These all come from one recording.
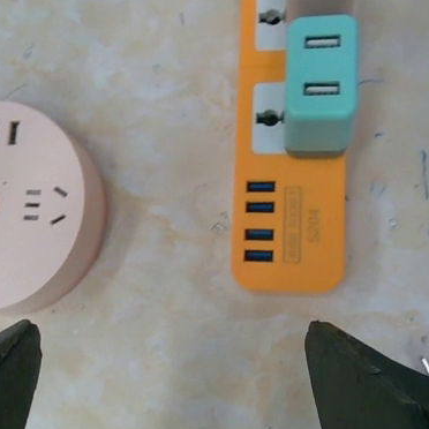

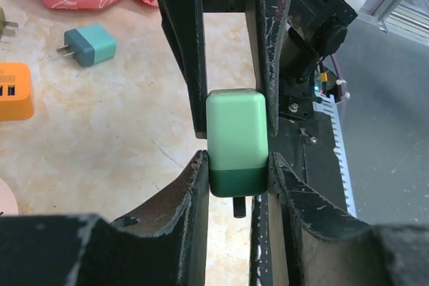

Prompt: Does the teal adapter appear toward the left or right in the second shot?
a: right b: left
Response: b

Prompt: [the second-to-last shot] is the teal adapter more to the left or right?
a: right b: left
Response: a

